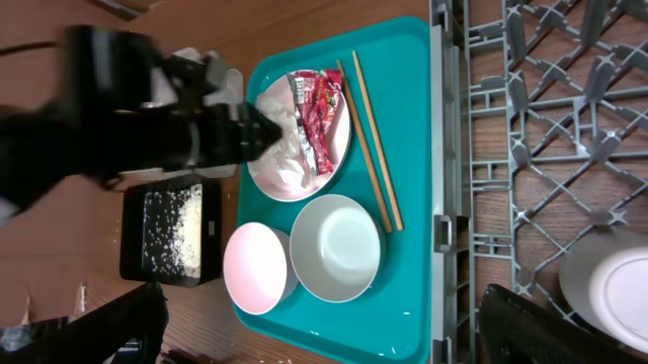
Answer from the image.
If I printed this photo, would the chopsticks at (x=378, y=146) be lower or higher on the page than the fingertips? Higher.
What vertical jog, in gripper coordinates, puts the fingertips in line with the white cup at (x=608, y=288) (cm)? Down 5.7 cm.
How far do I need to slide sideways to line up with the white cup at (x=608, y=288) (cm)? Right 15.7 cm.
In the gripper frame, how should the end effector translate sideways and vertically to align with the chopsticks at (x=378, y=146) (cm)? Right 6.7 cm; down 5.6 cm.
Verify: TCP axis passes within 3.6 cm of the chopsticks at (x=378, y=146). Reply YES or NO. NO.
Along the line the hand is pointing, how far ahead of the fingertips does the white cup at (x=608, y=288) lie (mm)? 67 mm.
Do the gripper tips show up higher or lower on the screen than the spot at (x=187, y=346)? Higher.
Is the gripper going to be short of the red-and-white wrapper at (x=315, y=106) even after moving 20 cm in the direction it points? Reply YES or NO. YES.
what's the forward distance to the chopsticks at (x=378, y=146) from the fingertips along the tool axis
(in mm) 309 mm.
